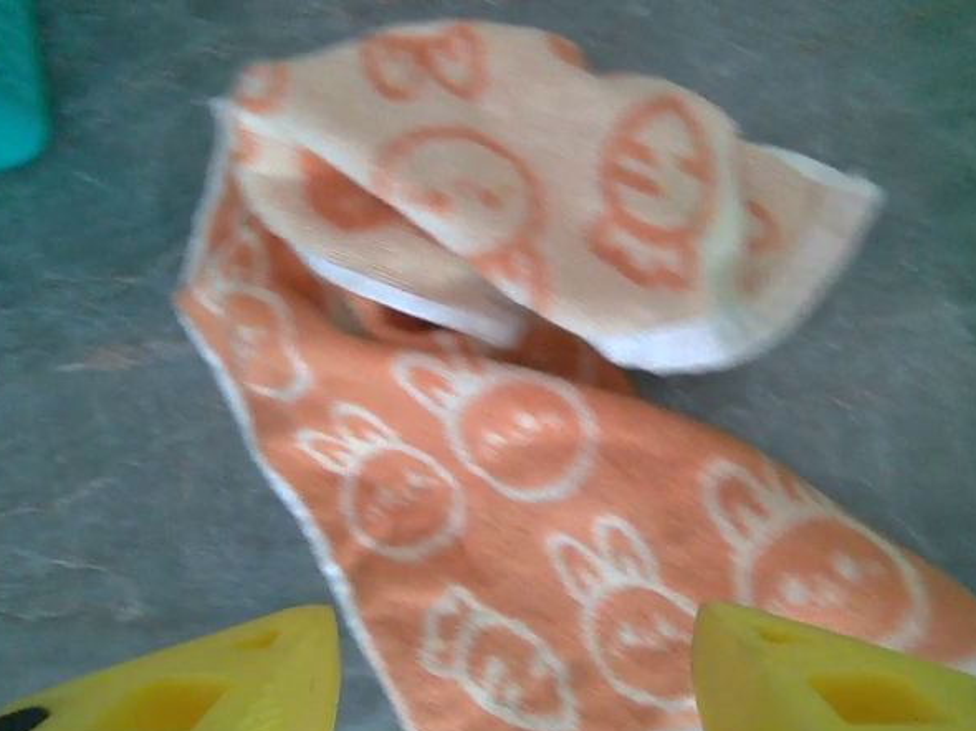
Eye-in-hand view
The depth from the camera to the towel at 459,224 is 18.2 cm.
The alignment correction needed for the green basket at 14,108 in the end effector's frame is 18.6 cm left and 6.3 cm up.
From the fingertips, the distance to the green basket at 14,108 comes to 27.3 cm.
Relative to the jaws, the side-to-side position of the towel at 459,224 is 1.6 cm left.
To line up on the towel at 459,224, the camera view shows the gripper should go up.
